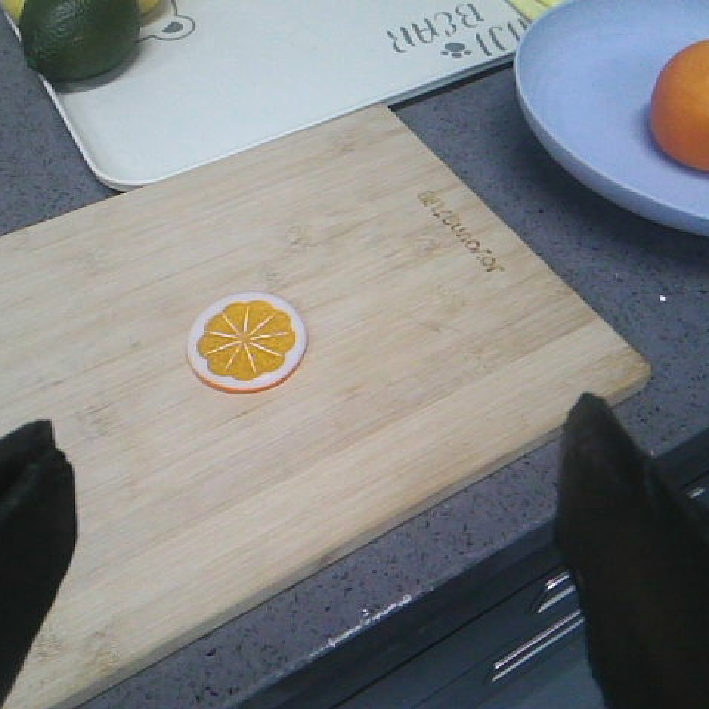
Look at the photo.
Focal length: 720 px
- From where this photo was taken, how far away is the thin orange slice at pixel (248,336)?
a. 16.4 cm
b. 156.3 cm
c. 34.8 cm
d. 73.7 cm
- c. 34.8 cm
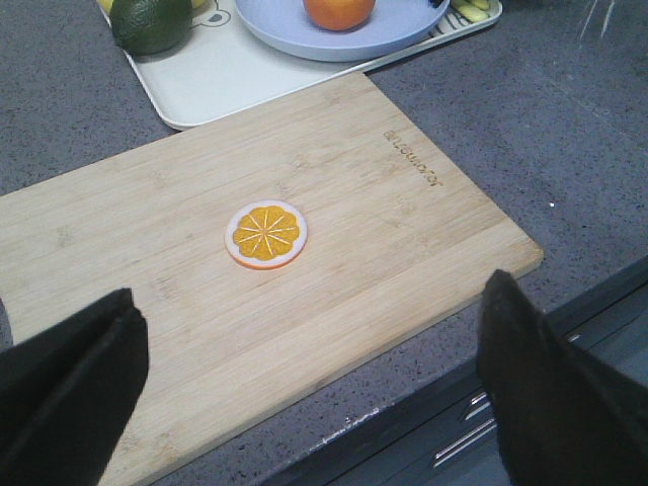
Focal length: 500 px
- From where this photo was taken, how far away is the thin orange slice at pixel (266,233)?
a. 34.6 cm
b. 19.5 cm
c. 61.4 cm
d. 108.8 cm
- a. 34.6 cm
